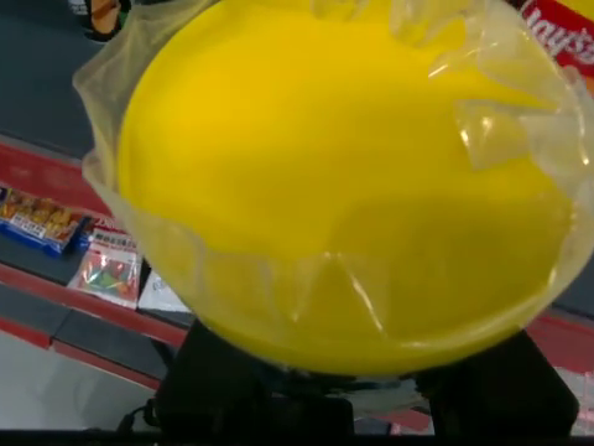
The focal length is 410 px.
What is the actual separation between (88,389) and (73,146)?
3.279 ft

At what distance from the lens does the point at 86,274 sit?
70.5cm

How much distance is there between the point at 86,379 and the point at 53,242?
1.868 feet

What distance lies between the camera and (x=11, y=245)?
738 millimetres

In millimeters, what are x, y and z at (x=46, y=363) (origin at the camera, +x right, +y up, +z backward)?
(-686, -385, -1127)

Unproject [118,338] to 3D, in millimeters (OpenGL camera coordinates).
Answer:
(-467, -302, -1070)

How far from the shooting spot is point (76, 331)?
42.44 inches

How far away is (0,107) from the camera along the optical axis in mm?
352

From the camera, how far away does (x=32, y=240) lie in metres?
0.722

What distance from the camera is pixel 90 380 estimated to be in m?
1.106

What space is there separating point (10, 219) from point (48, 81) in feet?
1.580

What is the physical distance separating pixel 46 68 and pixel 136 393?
941 mm

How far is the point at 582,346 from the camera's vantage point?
26.1 cm

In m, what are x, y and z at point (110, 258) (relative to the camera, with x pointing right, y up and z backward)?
(-0.320, -0.061, -0.705)

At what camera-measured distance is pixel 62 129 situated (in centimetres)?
33.6

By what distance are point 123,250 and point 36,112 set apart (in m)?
0.391

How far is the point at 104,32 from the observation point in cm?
38.6

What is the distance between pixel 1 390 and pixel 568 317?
1335 mm
